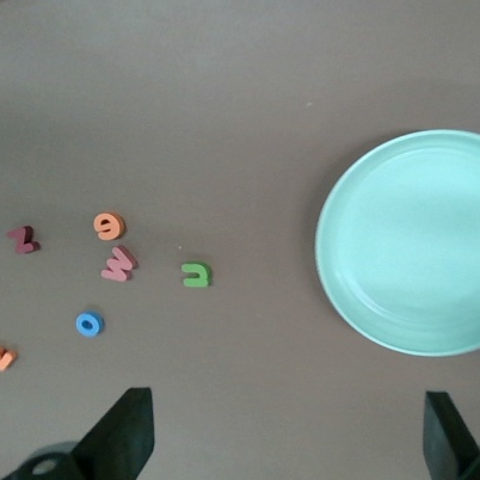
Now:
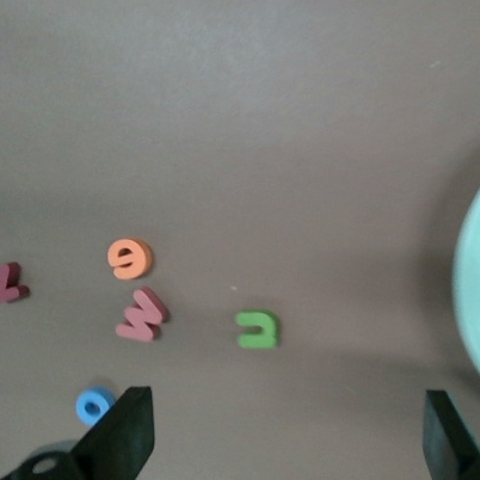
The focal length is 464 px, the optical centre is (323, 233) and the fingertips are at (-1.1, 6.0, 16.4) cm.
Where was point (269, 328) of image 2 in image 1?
[203, 274]
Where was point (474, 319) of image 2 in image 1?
[329, 272]
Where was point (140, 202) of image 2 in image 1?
[115, 187]
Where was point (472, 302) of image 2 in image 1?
[327, 261]
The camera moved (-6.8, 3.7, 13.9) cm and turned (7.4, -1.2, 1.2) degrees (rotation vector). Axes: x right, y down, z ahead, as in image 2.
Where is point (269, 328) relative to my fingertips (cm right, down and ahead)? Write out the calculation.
Same point in image 1: (203, 274)
Lens distortion: small
With the camera's turn undone = (203, 274) rotated by (-7.4, 1.2, -1.2) degrees = (213, 338)
Parallax in x = 213 − 269 = -56 px
Pixels from centre = 213 − 323 = -110 px
Depth = (focal length × move right − pixels from centre × move ahead) / parallax = (464 × (-6.8) − (-110) × 13.9) / (-56) = (-3155.2 − (-1529)) / (-56) = -1626.2 / (-56) = 29.0 cm
Right of the camera = (x − centre x) × depth / focal length = (269 − 323) × 29.0 / 464 = -3.4 cm
Down from the camera = (y − centre y) × depth / focal length = (328 − 233) × 29.0 / 464 = 5.9 cm
From the fingertips = (right, down, depth) − fingertips = (-3.4, 5.9, 29.0) − (-1.1, 6.0, 16.4) = (-2.3, -0.1, 12.6) cm
Between the fingers? no
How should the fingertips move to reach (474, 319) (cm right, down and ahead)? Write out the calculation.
Same point in image 1: (329, 272)
Lens distortion: small
With the camera's turn undone = (329, 272) rotated by (-7.4, 1.2, -1.2) degrees = (340, 333)
Parallax in x = 340 − 474 = -134 px
Pixels from centre = 340 − 323 = 17 px
Depth = (focal length × move right − pixels from centre × move ahead) / parallax = (464 × (-6.8) − 17 × 13.9) / (-134) = (-3155.2 − 236.3) / (-134) = -3391.5 / (-134) = 25.3 cm
Right of the camera = (x − centre x) × depth / focal length = (474 − 323) × 25.3 / 464 = 8.2 cm
Down from the camera = (y − centre y) × depth / focal length = (319 − 233) × 25.3 / 464 = 4.7 cm
From the fingertips = (right, down, depth) − fingertips = (8.2, 4.7, 25.3) − (-1.1, 6.0, 16.4) = (9.3, -1.3, 8.9) cm
Between the fingers? no
